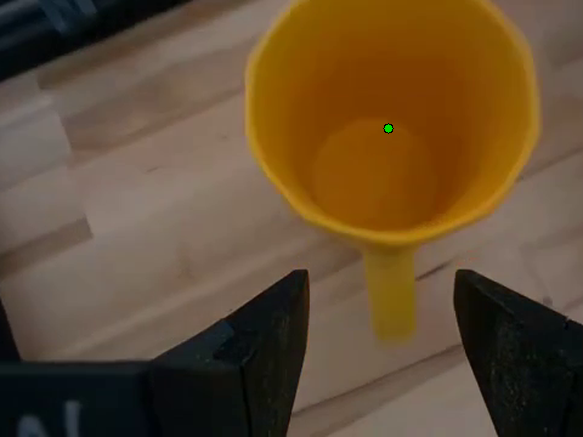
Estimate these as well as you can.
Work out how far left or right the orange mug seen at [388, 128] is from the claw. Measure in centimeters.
0.8 cm right
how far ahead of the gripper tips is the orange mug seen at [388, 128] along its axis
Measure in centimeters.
11.1 cm
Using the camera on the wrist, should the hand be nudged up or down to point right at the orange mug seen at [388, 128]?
up
